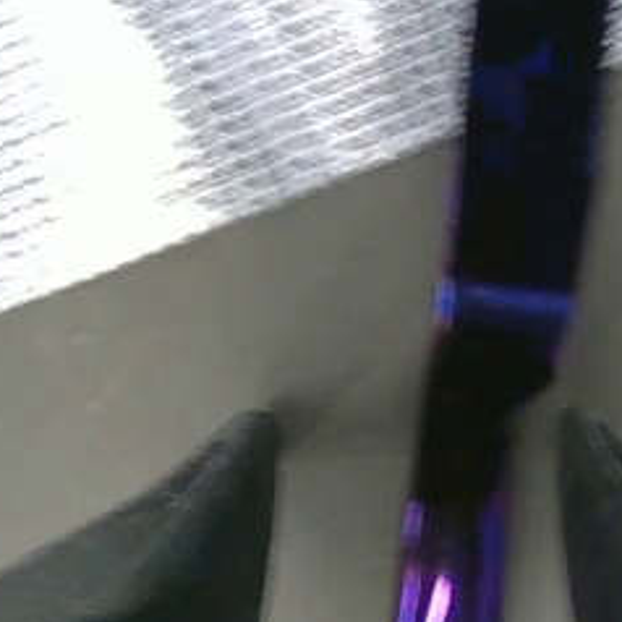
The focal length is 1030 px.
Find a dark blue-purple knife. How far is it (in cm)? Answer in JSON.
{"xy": [526, 163], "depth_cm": 13.7}
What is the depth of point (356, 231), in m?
0.141
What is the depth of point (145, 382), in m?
0.147
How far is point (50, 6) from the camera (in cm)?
13.1
